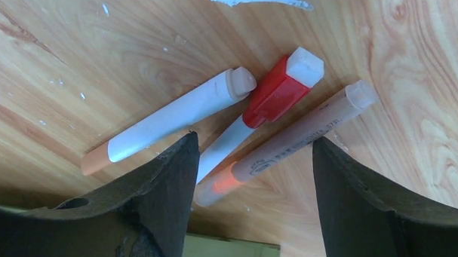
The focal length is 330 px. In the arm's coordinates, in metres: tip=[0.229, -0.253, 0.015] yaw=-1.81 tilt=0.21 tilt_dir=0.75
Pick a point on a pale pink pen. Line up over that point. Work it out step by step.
Pale pink pen: at (347, 105)
Going straight down, the gripper lands at: (257, 132)
Gap right in the picture ≈ 0.035 m
Gap up in the picture ≈ 0.031 m
Picture right, in the arm's axes = (cos(yaw), sin(yaw)) = (cos(-1.81), sin(-1.81)) = (-0.237, -0.972)
Picture up, in the arm's axes = (-sin(yaw), cos(yaw)) = (0.972, -0.237)
Move = gap right * picture right + gap up * picture up = 0.035 * (-0.237, -0.972) + 0.031 * (0.972, -0.237) = (0.022, -0.041) m
Goal = tip + move = (0.229, -0.253) + (0.022, -0.041) = (0.251, -0.294) m
Distance to move = sqrt(0.022^2 + (-0.041)^2) = 0.047 m
Already lined up (within 0.02 m)? 0.047 >= 0.02, so no
